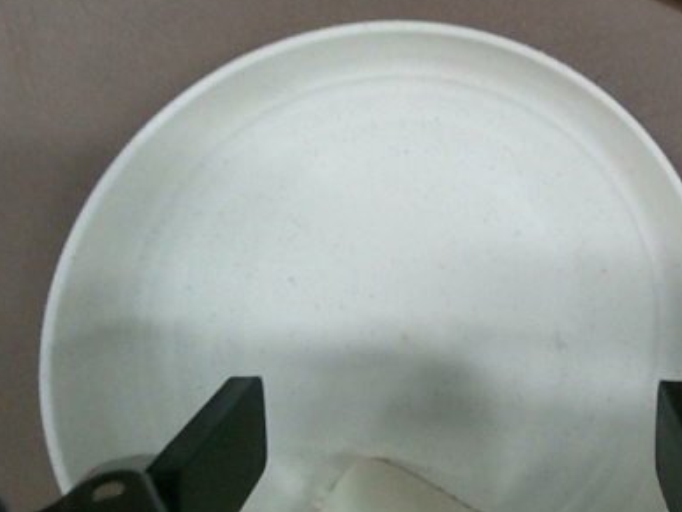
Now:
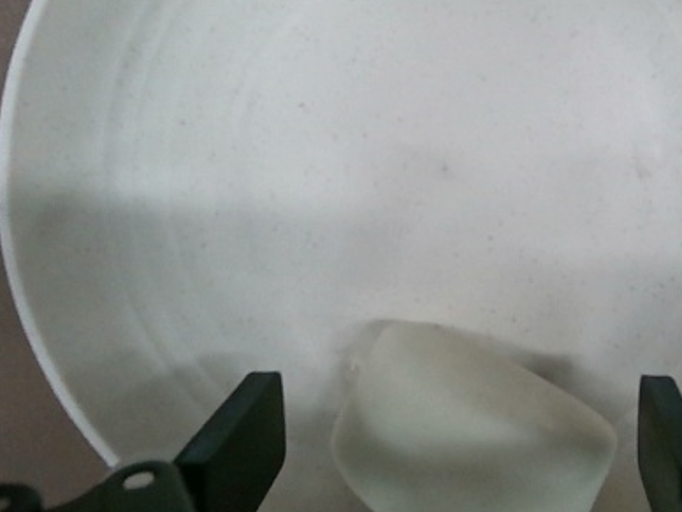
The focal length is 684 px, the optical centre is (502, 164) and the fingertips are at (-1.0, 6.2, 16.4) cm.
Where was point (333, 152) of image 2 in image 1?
[314, 319]
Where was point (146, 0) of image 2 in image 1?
[170, 192]
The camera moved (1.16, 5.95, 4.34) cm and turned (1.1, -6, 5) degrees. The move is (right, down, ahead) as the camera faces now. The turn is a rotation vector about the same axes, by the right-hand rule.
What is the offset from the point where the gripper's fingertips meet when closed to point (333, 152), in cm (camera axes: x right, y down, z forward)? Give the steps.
Match in image 1: (314, 319)
Lens distortion: small
Without the rotation = (314, 319) rotated by (-1.1, 6, -5) degrees = (403, 342)
Shift in y = 342 − 152 = 190 px
Pixels from centre = 342 − 164 = 178 px
Depth = (focal length × move down − pixels from centre × move ahead) ÷ shift = (684 × 5.95 − 178 × 4.34) ÷ 190 = (4069.8 − 772.52) ÷ 190 = 3297.28 ÷ 190 = 17.4 cm
Right of the camera = (x − centre x) × depth ÷ focal length = (333 − 502) × 17.4 ÷ 684 = -4.3 cm
Down from the camera = (y − centre y) × depth ÷ focal length = (152 − 164) × 17.4 ÷ 684 = -0.3 cm
From the fingertips = (right, down, depth) − fingertips = (-4.3, -0.3, 17.4) − (-1.0, 6.2, 16.4) = (-3.3, -6.5, 1.0) cm
Would the fingertips close on that exact spot? no
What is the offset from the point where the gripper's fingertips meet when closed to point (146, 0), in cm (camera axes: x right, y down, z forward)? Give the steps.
Match in image 1: (170, 192)
Lens distortion: small
Without the rotation = (170, 192) rotated by (-1.1, 6, -5) degrees = (258, 228)
Shift in y = 228 − 0 = 228 px
Pixels from centre = 228 − 164 = 64 px
Depth = (focal length × move down − pixels from centre × move ahead) ÷ shift = (684 × 5.95 − 64 × 4.34) ÷ 228 = (4069.8 − 277.76) ÷ 228 = 3792.04 ÷ 228 = 16.6 cm
Right of the camera = (x − centre x) × depth ÷ focal length = (146 − 502) × 16.6 ÷ 684 = -8.6 cm
Down from the camera = (y − centre y) × depth ÷ focal length = (0 − 164) × 16.6 ÷ 684 = -4.0 cm
From the fingertips = (right, down, depth) − fingertips = (-8.6, -4.0, 16.6) − (-1.0, 6.2, 16.4) = (-7.6, -10.2, 0.2) cm
Would the fingertips close on that exact spot? no
